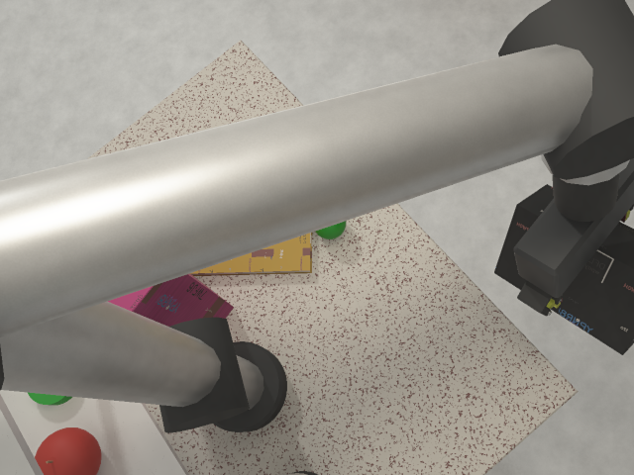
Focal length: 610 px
In this picture, how far from the camera is the spot at [246, 371]? 63.6 cm
What depth does the camera see the spot at [197, 259] at? 26.2 cm
I need to know: is the spot at [171, 15] nearer the camera than the spot at [459, 435] is? No
How much distance separates the camera from the spot at [88, 236]? 23.4 cm
Verify: the spot at [180, 353] has smaller depth from the camera than the spot at [129, 292]. No
Can you measure the spot at [180, 353] to the spot at [171, 15]? 172.9 cm
